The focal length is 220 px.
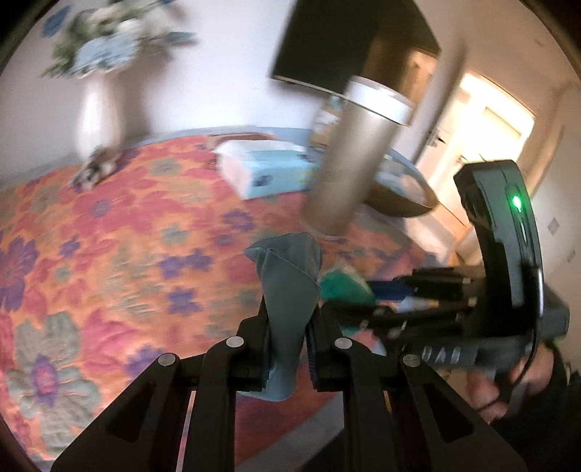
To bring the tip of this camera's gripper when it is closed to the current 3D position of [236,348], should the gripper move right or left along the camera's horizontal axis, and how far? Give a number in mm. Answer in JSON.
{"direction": "left", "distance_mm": 18}

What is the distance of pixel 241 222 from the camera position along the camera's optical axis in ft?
0.850

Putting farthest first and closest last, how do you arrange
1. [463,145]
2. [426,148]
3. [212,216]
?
[463,145] → [426,148] → [212,216]

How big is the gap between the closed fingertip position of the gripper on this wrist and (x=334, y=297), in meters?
0.039

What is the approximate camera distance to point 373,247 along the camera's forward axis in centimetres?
30.3

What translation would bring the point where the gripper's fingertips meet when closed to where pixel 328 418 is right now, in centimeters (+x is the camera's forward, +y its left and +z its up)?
(0.1, -3.1, -10.1)

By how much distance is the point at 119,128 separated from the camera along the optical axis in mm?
257

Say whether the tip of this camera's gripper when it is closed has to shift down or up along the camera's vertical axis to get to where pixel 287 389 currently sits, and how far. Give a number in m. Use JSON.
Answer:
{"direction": "down", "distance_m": 0.032}

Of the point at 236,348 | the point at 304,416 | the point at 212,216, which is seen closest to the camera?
the point at 236,348

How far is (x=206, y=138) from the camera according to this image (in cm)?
40.4

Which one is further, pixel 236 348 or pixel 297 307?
pixel 297 307

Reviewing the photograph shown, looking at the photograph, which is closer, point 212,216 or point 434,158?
point 212,216

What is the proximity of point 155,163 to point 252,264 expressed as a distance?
249 millimetres

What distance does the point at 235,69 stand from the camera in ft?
1.308

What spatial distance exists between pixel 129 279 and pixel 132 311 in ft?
0.112

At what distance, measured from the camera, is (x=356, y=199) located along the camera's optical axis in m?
0.257

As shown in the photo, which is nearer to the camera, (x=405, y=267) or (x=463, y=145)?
(x=405, y=267)

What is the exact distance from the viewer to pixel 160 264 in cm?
18.7

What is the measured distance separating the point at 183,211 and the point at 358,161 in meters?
0.210

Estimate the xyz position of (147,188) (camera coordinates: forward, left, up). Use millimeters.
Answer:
(258, 193, 74)

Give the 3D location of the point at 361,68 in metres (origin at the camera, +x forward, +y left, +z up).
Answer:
(0.497, -0.222, 0.528)

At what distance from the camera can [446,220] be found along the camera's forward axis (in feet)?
9.041

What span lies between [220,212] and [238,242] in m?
0.055

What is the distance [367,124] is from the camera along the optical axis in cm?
19.1

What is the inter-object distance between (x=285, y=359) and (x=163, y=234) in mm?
195

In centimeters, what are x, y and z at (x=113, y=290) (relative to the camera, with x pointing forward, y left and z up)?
(15.0, 15.5, -4.2)

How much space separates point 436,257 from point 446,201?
3645 mm
